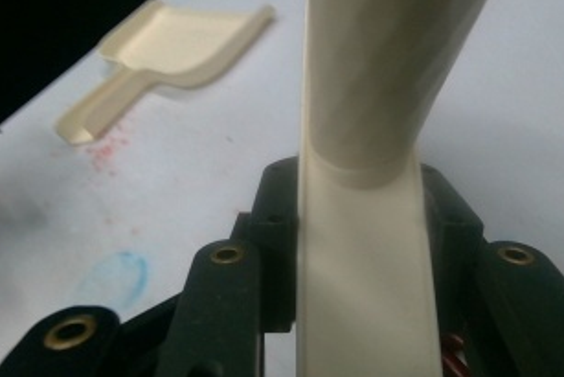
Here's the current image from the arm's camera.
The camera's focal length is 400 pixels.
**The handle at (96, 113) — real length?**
Probably 81 mm.

